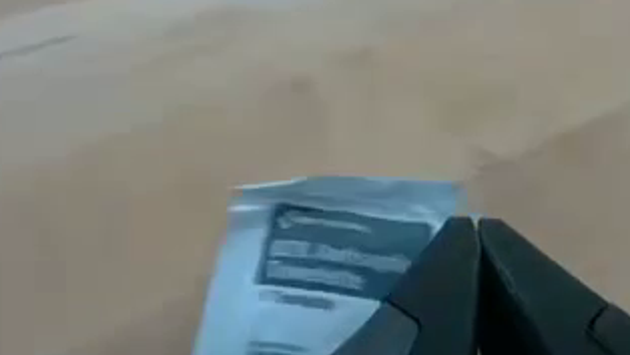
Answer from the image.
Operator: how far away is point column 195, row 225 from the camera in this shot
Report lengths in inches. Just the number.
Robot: 6.1
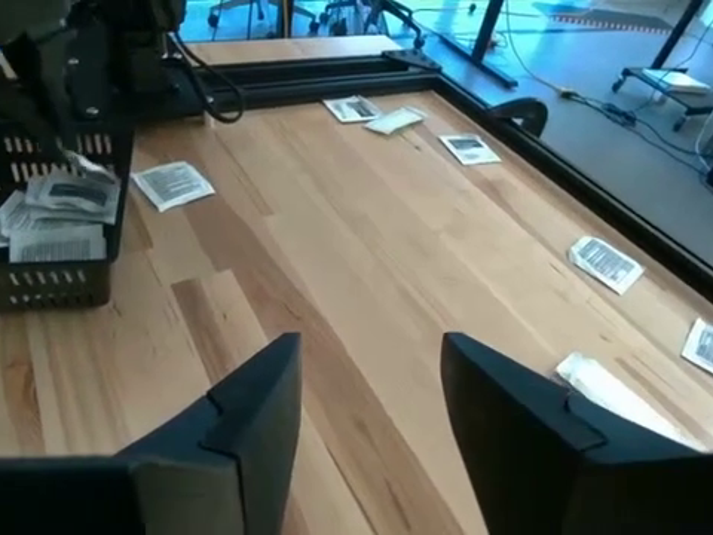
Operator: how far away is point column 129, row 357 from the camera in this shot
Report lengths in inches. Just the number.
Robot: 11.1
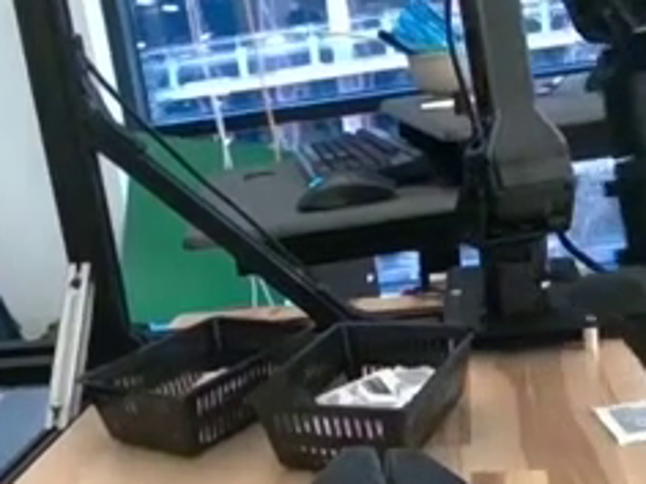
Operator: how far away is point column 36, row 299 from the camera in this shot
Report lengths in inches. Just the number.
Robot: 134.0
